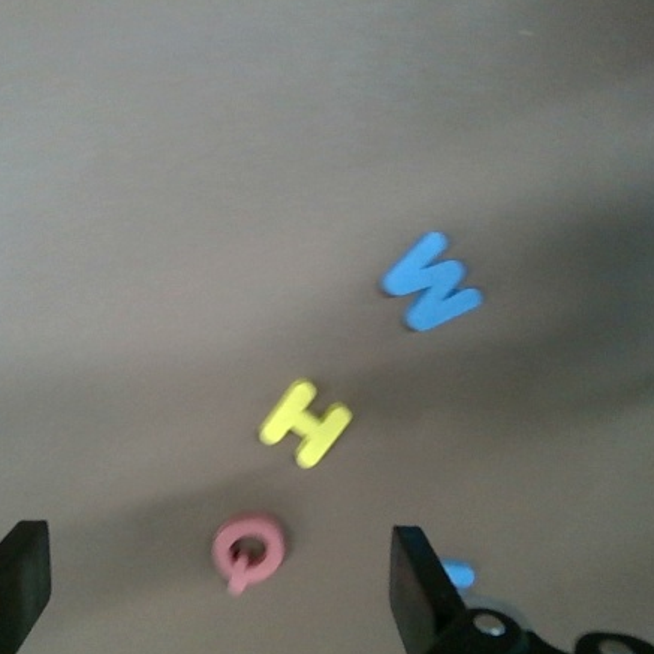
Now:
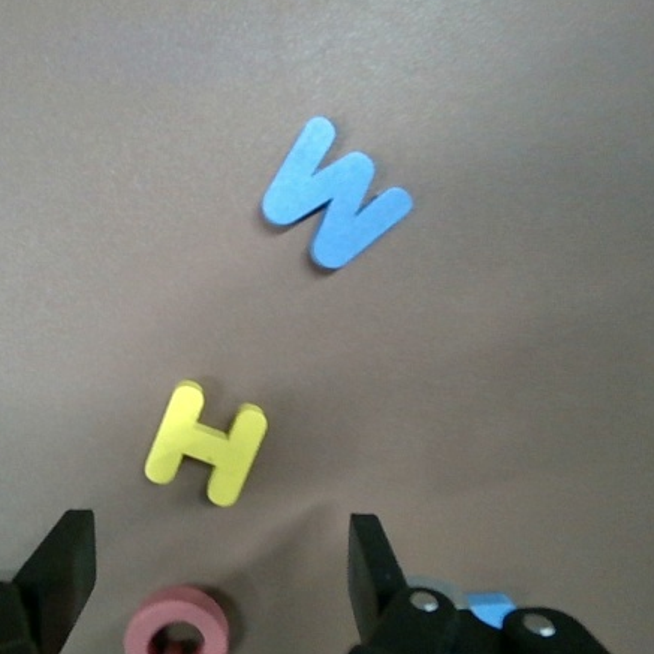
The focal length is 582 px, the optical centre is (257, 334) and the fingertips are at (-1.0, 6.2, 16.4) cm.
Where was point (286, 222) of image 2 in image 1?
[394, 294]
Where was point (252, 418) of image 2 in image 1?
[340, 414]
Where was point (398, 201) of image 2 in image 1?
[473, 297]
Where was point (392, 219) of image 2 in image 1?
[465, 308]
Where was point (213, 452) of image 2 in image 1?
[308, 431]
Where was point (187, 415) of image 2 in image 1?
[298, 404]
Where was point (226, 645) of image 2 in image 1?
[284, 554]
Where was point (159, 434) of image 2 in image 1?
[274, 411]
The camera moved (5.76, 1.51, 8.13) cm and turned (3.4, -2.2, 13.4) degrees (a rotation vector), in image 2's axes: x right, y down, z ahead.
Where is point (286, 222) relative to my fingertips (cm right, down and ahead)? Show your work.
In image 1: (394, 294)
Lens distortion: small
Corrected for the turn = (394, 294) rotated by (-3.4, 2.2, -13.4) degrees = (408, 295)
Parallax in x = 408 - 286 = 122 px
Pixels from centre = 408 - 257 = 151 px
Depth = (focal length × move right - pixels from centre × move ahead) / parallax = (582 × 5.76 - 151 × 8.13) / 122 = (3352.32 - 1227.63) / 122 = 2124.69 / 122 = 17.4 cm
Right of the camera = (x - centre x) × depth / focal length = (286 - 257) × 17.4 / 582 = 0.9 cm
Down from the camera = (y - centre y) × depth / focal length = (222 - 334) × 17.4 / 582 = -3.3 cm
From the fingertips = (right, down, depth) - fingertips = (0.9, -3.3, 17.4) - (-1.0, 6.2, 16.4) = (1.9, -9.5, 1.0) cm
Would the fingertips close on that exact spot? no
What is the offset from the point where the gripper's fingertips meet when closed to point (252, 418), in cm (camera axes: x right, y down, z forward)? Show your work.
In image 1: (340, 414)
Lens distortion: small
Corrected for the turn = (340, 414) rotated by (-3.4, 2.2, -13.4) degrees = (384, 425)
Parallax in x = 384 - 252 = 132 px
Pixels from centre = 384 - 257 = 127 px
Depth = (focal length × move right - pixels from centre × move ahead) / parallax = (582 × 5.76 - 127 × 8.13) / 132 = (3352.32 - 1032.51) / 132 = 2319.81 / 132 = 17.6 cm
Right of the camera = (x - centre x) × depth / focal length = (252 - 257) × 17.6 / 582 = -0.2 cm
Down from the camera = (y - centre y) × depth / focal length = (418 - 334) × 17.6 / 582 = 2.5 cm
From the fingertips = (right, down, depth) - fingertips = (-0.2, 2.5, 17.6) - (-1.0, 6.2, 16.4) = (0.8, -3.7, 1.2) cm
Would the fingertips close on that exact spot? no
